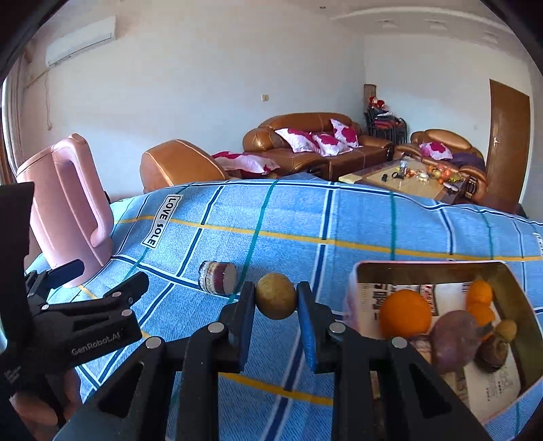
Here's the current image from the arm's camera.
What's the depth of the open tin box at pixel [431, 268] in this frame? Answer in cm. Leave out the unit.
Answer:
15.2
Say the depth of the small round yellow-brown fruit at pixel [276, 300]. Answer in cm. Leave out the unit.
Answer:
10.6
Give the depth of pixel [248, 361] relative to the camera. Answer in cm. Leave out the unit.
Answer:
14.2
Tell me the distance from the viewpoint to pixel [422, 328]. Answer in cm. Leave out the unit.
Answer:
11.3
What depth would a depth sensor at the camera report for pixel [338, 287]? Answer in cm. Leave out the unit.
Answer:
19.4
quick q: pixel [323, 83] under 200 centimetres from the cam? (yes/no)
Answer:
no
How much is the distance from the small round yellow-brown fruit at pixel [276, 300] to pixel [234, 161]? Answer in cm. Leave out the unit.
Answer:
130.4
